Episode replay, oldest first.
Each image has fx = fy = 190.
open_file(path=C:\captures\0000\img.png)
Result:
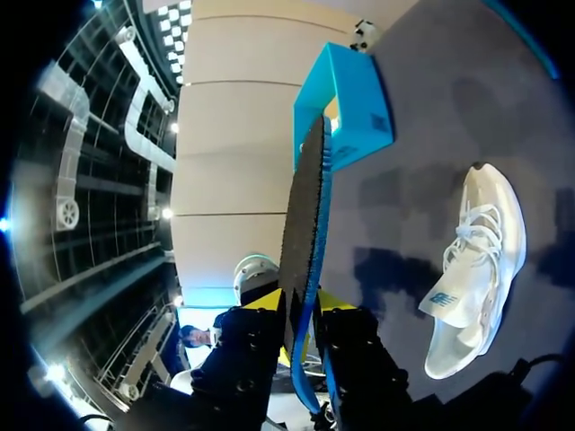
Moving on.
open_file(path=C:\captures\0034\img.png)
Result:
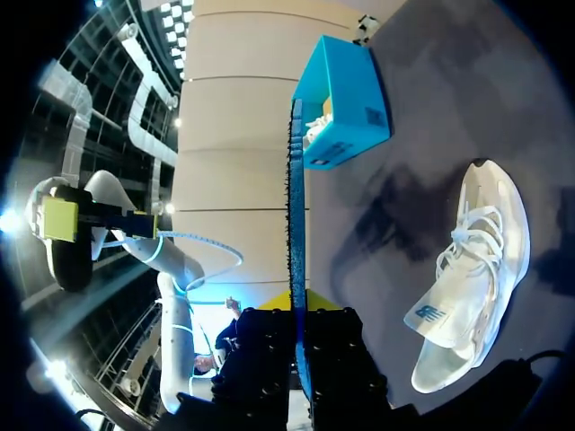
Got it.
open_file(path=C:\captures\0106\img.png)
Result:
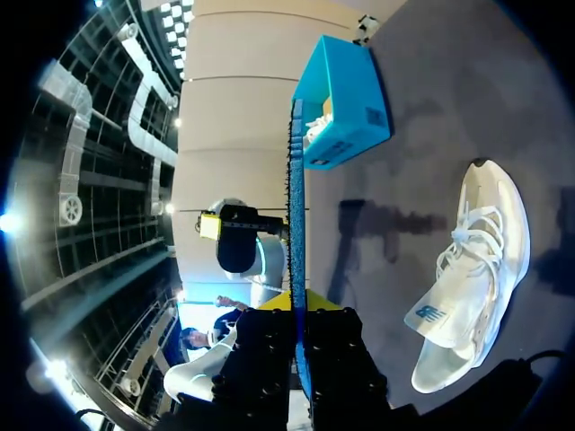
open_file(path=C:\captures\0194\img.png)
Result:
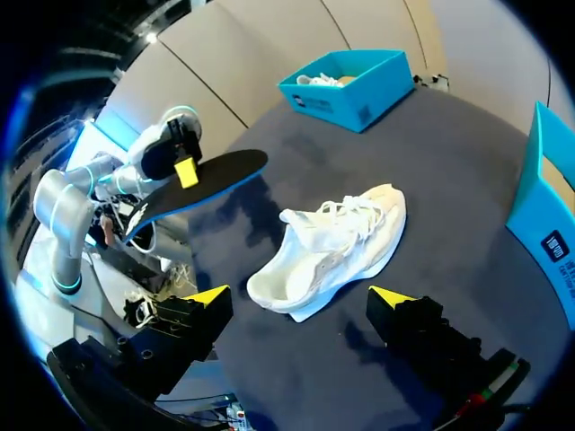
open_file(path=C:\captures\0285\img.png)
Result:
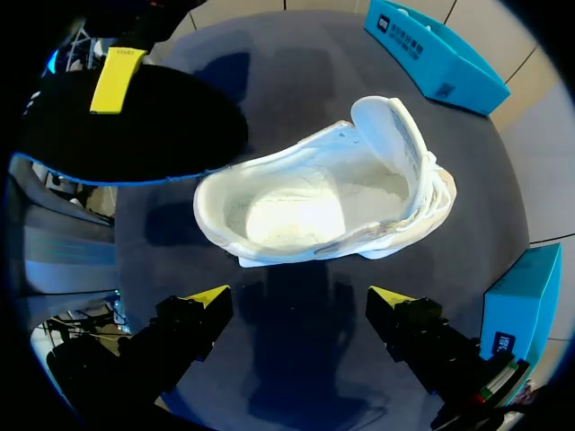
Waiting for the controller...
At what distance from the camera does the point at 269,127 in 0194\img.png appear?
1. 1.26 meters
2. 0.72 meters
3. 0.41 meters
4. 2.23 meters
2
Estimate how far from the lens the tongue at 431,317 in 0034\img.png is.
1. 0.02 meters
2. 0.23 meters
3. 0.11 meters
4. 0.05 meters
3
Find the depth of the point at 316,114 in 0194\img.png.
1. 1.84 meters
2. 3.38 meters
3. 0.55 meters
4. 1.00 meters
3
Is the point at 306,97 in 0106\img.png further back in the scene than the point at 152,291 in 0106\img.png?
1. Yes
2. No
2
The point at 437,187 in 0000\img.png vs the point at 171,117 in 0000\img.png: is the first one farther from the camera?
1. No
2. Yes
1
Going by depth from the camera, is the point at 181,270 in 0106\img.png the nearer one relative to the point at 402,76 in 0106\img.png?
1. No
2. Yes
1
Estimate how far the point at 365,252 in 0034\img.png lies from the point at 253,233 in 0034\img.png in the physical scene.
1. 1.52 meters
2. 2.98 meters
1
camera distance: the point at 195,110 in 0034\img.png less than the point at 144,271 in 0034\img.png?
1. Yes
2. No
1
